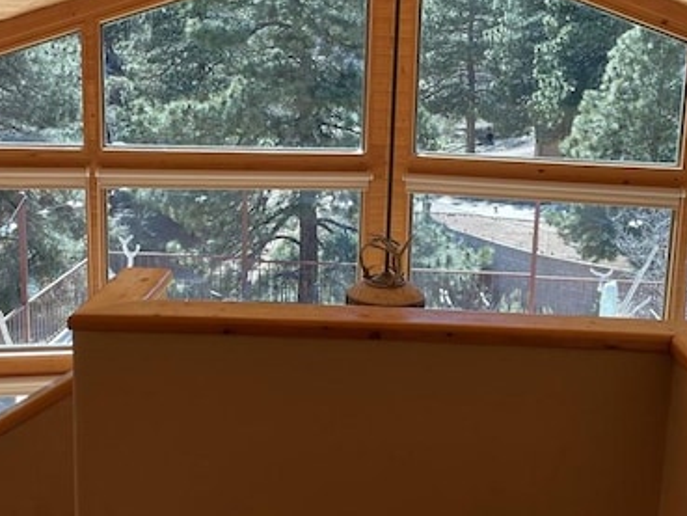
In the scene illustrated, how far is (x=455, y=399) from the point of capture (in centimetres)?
172

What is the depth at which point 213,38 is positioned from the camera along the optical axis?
6521 mm

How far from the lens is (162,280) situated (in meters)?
2.19

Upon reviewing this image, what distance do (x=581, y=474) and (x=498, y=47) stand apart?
5293mm

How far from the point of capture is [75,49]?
6457 mm

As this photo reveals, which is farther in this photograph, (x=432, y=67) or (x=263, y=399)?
(x=432, y=67)

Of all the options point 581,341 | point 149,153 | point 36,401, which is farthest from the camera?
point 149,153

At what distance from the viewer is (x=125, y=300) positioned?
6.21 feet

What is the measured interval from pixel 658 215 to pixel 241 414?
552 cm

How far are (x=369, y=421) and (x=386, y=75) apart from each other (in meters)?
5.17

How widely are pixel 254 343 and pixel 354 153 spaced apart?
507cm

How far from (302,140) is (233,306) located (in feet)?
16.5

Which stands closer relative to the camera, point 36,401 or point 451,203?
point 36,401

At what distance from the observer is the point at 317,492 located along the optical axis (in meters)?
1.79

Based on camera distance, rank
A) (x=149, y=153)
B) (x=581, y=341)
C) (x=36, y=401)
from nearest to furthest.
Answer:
1. (x=581, y=341)
2. (x=36, y=401)
3. (x=149, y=153)

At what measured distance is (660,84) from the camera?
6.48 metres

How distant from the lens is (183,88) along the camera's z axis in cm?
657

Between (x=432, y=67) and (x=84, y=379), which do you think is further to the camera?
(x=432, y=67)

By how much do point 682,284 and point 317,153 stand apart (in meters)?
3.06

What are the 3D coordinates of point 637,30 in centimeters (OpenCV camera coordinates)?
(229, -177, 643)

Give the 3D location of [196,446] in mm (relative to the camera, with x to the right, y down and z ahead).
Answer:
(-309, 394, 1783)

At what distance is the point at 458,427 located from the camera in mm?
1728

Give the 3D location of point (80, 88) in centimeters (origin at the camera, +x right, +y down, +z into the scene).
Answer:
(-203, -131, 648)
